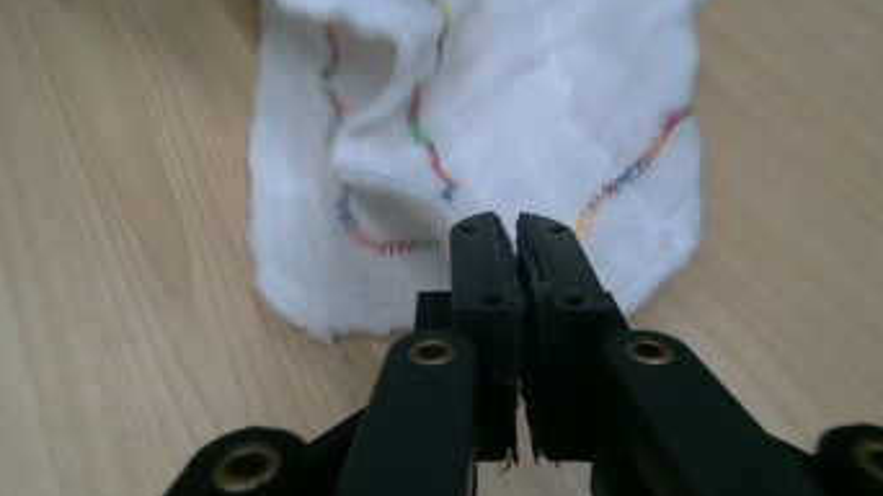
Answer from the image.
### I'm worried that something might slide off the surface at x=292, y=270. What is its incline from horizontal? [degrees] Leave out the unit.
4

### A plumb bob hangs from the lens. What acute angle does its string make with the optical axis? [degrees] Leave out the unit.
31

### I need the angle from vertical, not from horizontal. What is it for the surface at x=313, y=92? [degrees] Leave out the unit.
60

